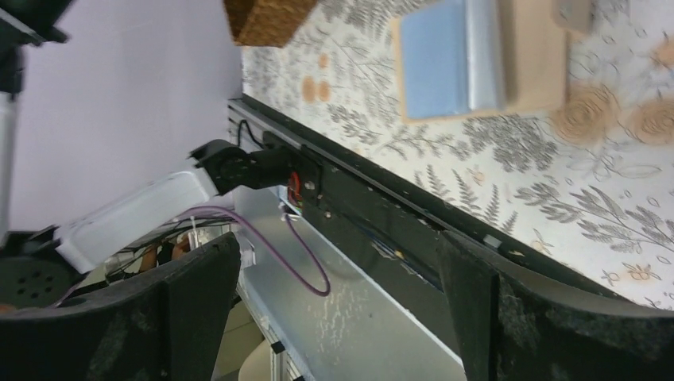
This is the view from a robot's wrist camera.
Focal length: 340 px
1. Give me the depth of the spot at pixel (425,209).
around 0.367 m
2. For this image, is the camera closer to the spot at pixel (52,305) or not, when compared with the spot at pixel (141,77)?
yep
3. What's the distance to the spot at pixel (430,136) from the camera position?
around 0.340 m
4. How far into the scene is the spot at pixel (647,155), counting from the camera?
around 0.208 m
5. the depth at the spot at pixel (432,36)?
around 0.301 m
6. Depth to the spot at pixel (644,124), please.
around 0.206 m
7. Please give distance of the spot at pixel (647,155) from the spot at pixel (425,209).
around 0.190 m
